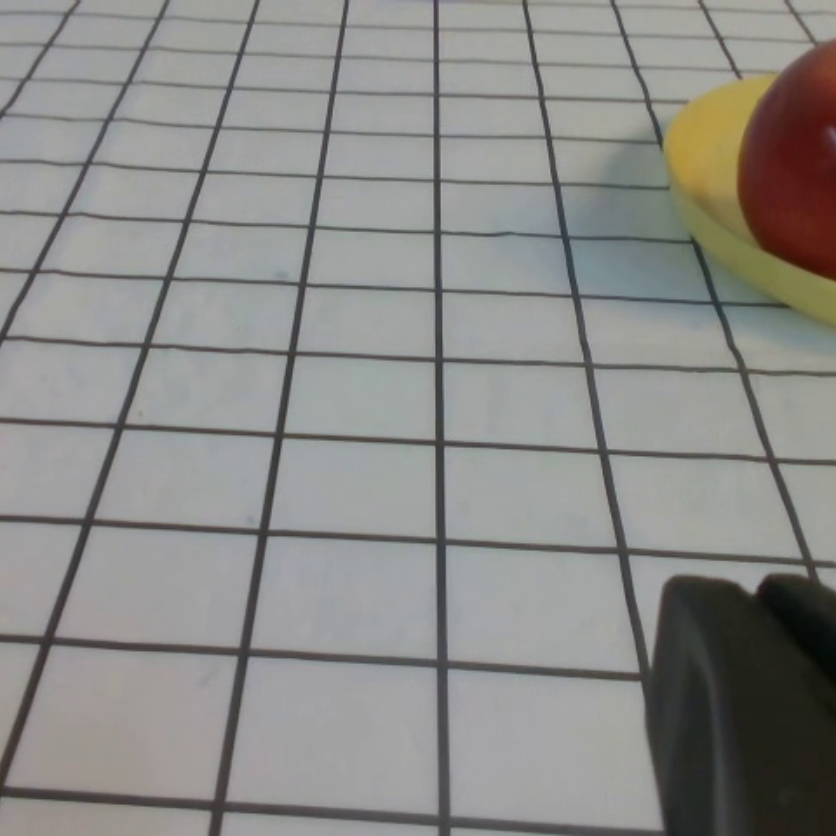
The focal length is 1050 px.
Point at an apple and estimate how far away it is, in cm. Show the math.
Location: (822, 140)
Opposite edges: (820, 46), (820, 274)
Span in the image = 274 - 46 = 228 px
True span ≈ 7.2 cm
Distance from the camera = focal length * true span / span in the image = 1050 * 7.2 / 228 = 33.2 cm
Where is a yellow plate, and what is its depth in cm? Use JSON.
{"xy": [706, 131], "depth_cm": 43.4}
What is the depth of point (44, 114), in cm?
47.6
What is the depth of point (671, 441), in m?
0.31
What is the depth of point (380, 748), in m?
0.24
